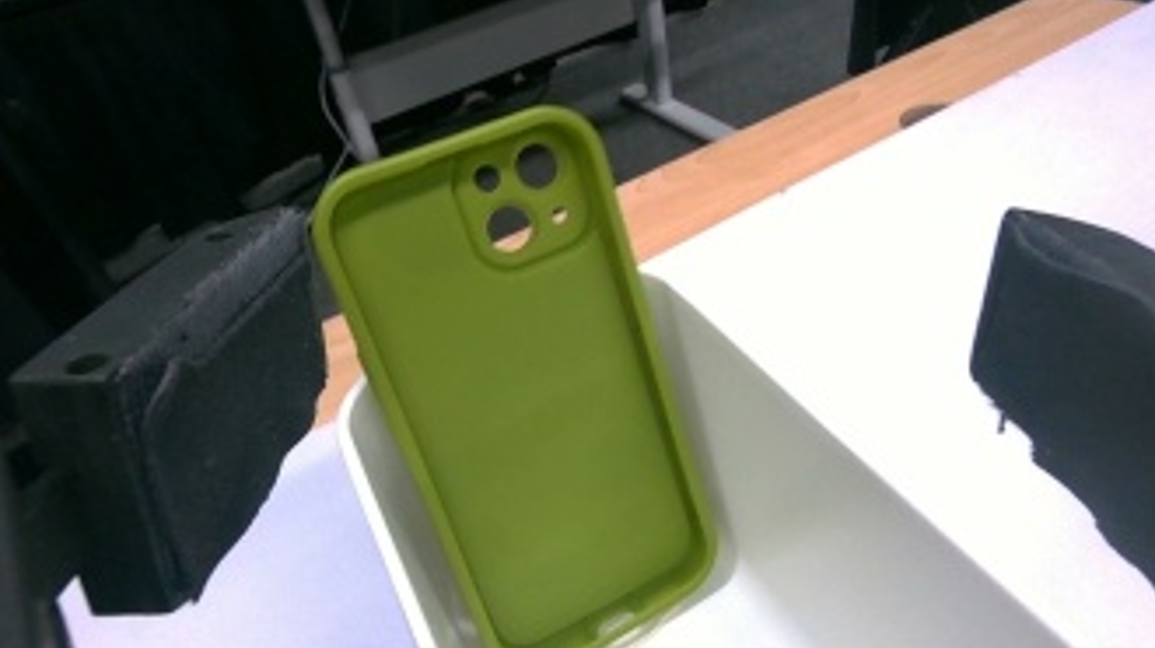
[INFO] the green phone case located at (498, 324) end-to-end length (mm): 151
[INFO] the green phone case located at (498, 324) physical width (mm): 74
